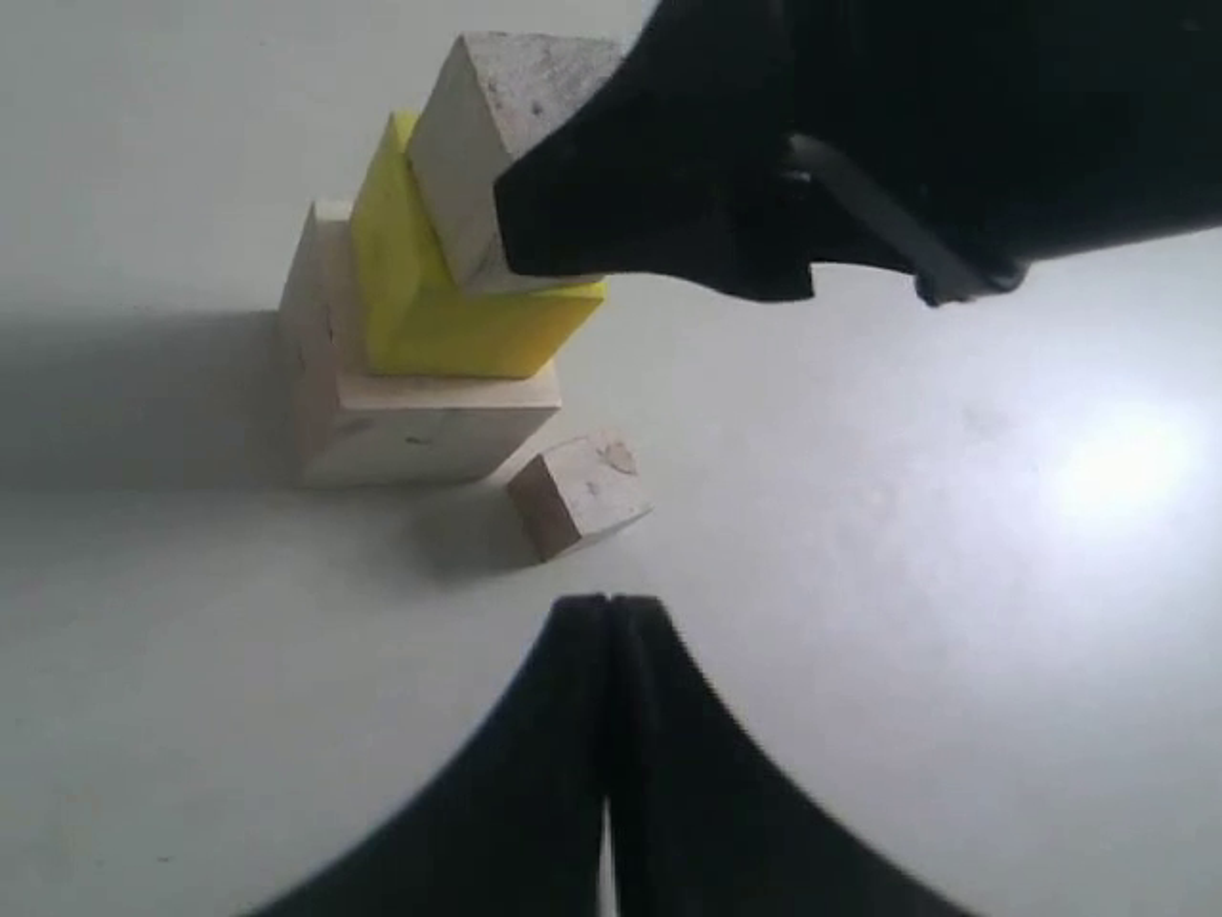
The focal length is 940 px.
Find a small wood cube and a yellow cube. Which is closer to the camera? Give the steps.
Small wood cube: at (579, 491), depth ≈ 37.9 cm
Yellow cube: at (426, 329), depth ≈ 29.0 cm
Depths: 29.0 < 37.9
Answer: yellow cube
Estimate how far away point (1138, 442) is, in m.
0.626
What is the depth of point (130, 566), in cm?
33.2
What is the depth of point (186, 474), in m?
0.351
